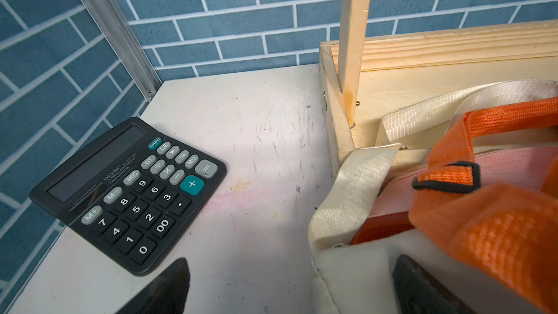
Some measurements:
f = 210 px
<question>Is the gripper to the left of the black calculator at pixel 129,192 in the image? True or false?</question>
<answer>false</answer>
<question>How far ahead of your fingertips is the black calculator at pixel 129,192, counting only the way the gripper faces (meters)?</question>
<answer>about 0.101m</answer>
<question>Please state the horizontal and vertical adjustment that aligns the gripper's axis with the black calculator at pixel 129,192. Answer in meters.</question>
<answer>left by 0.161m, down by 0.048m</answer>
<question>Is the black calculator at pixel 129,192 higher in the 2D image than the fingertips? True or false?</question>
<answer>true</answer>
